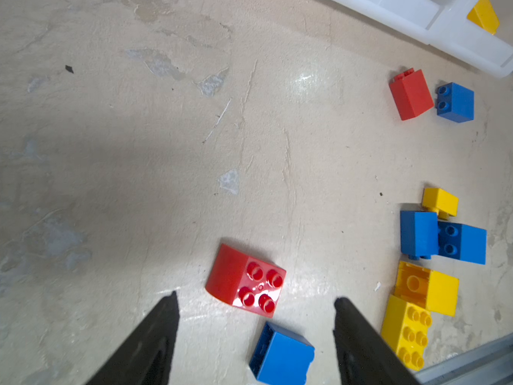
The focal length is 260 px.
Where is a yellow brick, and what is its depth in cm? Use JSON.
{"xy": [407, 321], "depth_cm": 22.2}
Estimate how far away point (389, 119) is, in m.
0.26
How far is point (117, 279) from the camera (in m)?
0.16
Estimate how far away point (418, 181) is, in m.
0.27
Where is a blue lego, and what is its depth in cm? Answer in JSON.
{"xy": [283, 357], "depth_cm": 18.3}
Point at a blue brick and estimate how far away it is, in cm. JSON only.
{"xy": [463, 240], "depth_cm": 23.8}
